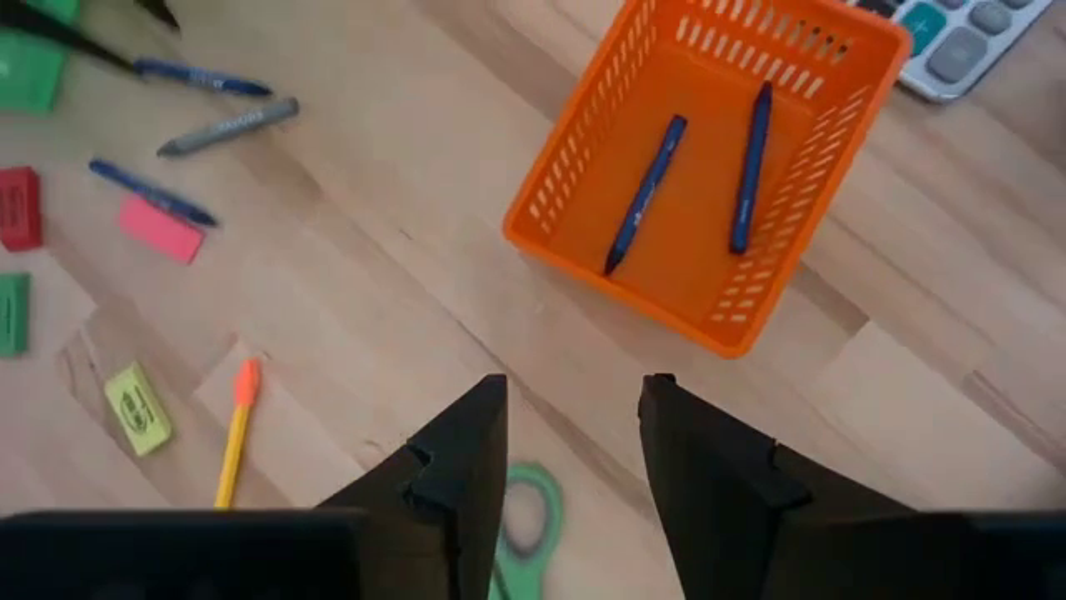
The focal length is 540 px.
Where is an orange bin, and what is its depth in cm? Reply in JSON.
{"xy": [717, 167], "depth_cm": 27.5}
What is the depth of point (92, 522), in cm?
3.5
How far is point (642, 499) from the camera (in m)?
0.267
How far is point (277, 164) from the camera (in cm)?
30.6
